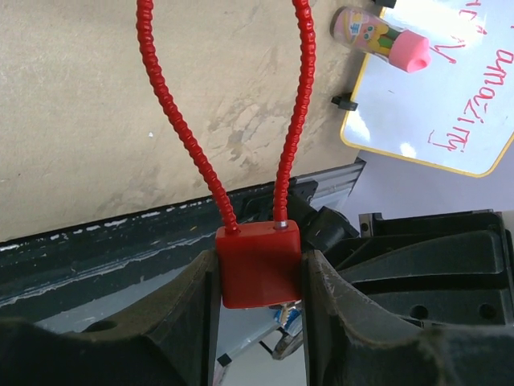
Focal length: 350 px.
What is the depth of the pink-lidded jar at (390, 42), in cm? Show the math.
True size: about 13.4 cm
Edge pixels: (333, 18), (430, 60)
Size in pixels = sqrt((430 - 333)^2 + (60 - 18)^2) = 106 px
Distance from the camera = focal length * true size / size in pixels = 350 * 13.4 / 106 = 44.2 cm
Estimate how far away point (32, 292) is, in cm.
34.0
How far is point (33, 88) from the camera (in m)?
0.25
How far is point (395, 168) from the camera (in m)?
0.78
